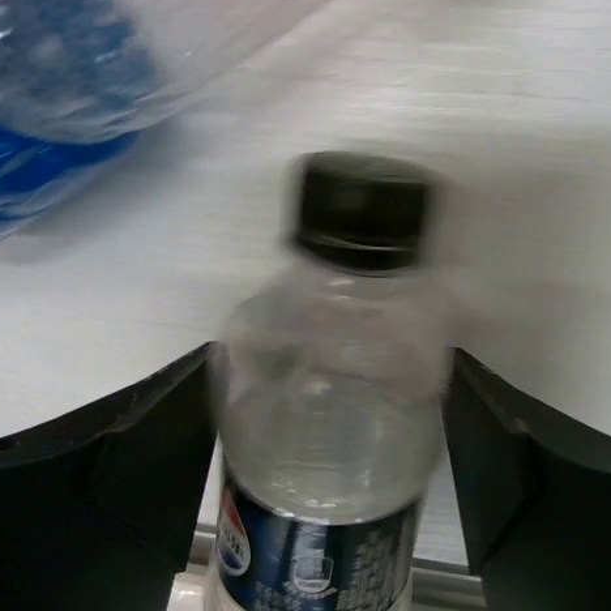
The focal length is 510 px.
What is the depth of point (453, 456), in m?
0.133
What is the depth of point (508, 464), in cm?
8.6
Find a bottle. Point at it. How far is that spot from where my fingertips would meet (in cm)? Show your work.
Where the fingertips would meet: pixel (333, 362), depth: about 14.9 cm
Bottle: pixel (330, 418), depth: about 11.5 cm
Forward = object depth - fingertip depth = 11.5 - 14.9 = -3.4 cm
Right of the fingertips: about 0.1 cm
Down from the fingertips: about 0.9 cm
Distance = sqrt(forward^2 + right^2 + down^2) = sqrt((-3.4)^2 + 0.1^2 + 0.9^2) = 3.5 cm
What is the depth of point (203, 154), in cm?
13.4
